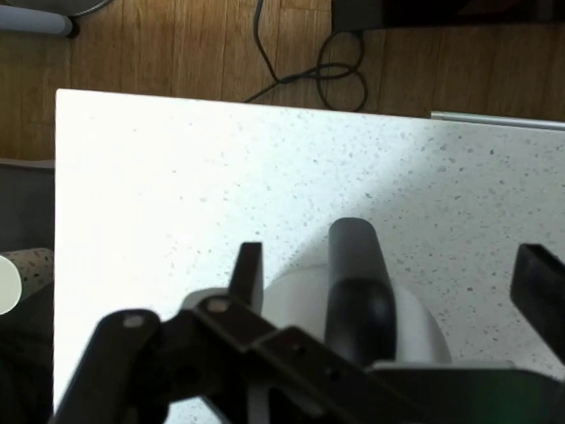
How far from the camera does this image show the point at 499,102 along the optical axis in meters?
1.169

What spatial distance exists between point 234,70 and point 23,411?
2.882 ft

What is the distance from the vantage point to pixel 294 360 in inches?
3.47

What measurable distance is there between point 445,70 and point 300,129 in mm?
983

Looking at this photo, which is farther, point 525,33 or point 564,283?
point 525,33

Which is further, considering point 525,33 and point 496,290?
point 525,33

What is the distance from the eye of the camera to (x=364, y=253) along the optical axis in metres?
0.212

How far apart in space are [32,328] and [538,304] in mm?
801

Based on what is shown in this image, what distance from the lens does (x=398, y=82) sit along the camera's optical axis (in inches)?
46.64

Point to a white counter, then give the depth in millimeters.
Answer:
(156, 170), 337 millimeters

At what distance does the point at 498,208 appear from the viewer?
0.318m

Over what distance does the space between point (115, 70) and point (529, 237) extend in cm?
118.4

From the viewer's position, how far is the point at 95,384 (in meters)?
0.089

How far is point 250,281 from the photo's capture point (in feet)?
0.423

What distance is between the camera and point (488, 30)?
3.748ft

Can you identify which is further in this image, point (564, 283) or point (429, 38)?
point (429, 38)

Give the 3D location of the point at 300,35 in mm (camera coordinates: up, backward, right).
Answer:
(450, -1189, 48)

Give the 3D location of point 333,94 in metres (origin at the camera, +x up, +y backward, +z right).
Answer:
(0.306, -1.206, 0.133)
